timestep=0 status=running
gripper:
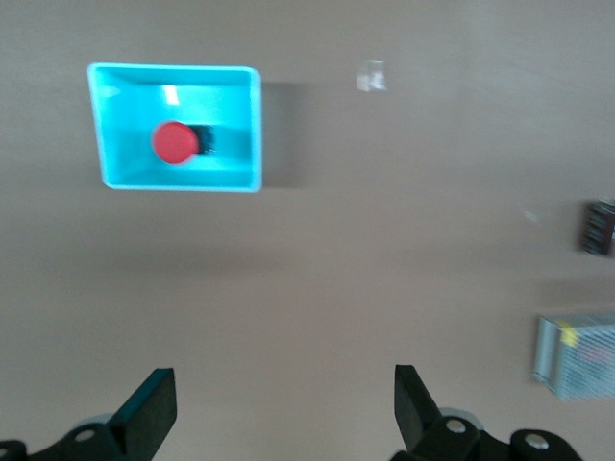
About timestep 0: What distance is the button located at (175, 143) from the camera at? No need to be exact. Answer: roughly 33 centimetres
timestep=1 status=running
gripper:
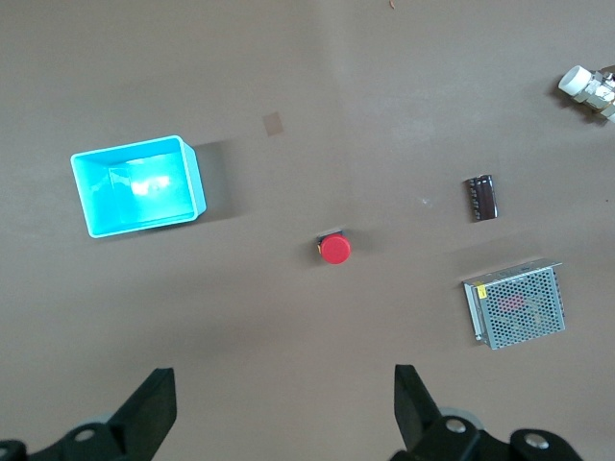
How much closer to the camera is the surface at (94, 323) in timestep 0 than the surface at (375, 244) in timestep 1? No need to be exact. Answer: 8 centimetres
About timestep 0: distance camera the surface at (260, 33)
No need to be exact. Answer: roughly 38 centimetres
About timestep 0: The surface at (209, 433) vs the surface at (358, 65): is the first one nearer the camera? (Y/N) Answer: N
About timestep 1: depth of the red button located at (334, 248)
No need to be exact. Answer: roughly 48 centimetres
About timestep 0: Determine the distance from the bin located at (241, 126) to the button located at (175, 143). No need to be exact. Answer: roughly 9 centimetres
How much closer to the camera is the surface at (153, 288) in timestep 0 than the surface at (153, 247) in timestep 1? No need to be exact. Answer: 10 centimetres
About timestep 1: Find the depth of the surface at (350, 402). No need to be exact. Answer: roughly 58 centimetres
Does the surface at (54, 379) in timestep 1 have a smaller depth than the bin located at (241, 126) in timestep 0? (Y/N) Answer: N
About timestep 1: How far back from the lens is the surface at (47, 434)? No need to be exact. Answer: roughly 59 centimetres
